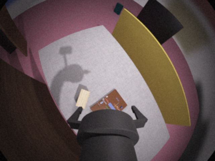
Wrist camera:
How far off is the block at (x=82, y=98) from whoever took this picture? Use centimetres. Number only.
35.3

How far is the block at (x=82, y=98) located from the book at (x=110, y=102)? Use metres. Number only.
0.161

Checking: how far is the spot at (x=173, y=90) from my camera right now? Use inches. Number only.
20.6

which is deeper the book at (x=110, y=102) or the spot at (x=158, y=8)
spot at (x=158, y=8)

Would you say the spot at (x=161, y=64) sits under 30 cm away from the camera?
Nope

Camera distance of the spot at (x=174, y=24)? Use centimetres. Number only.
68.7

